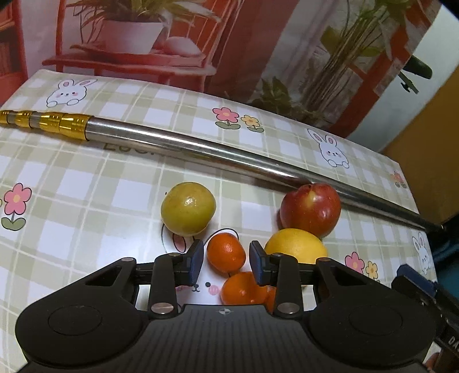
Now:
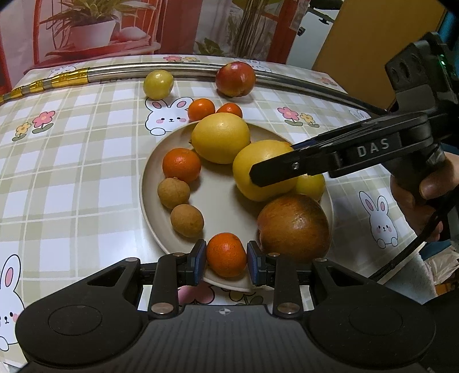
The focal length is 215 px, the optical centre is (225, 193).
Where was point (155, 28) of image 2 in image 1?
[214, 47]
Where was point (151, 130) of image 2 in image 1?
hidden
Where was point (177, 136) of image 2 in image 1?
hidden
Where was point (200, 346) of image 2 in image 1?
on the gripper
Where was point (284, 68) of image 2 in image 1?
[361, 156]
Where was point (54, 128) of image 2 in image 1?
[26, 233]
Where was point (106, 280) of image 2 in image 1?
on the gripper
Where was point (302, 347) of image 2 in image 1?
on the gripper
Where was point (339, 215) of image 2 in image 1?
out of view
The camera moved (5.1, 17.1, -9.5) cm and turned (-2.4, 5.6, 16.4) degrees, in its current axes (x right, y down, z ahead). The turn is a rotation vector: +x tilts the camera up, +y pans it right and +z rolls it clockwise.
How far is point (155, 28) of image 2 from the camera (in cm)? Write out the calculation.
Match in image 1: (214, 47)
Lens distortion: too large to triangulate
Depth ~ 46.1 cm
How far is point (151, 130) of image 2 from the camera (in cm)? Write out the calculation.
Match in image 1: hidden, so can't triangulate
Depth ~ 24.3 cm
